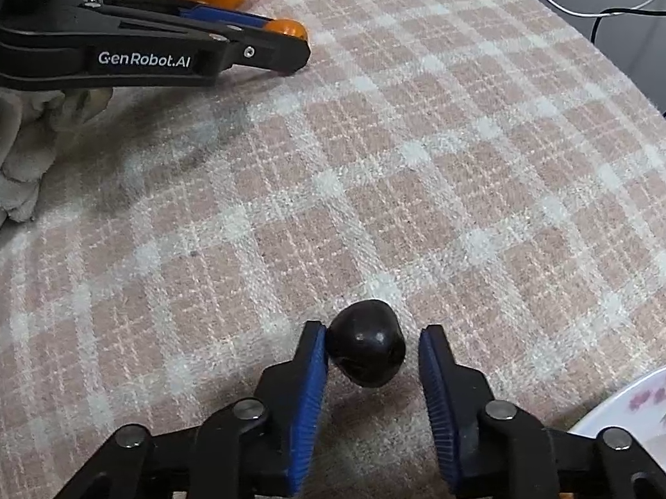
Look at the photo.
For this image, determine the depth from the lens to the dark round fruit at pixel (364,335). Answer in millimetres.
I'd estimate 109 millimetres.
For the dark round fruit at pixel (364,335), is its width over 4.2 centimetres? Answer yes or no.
no
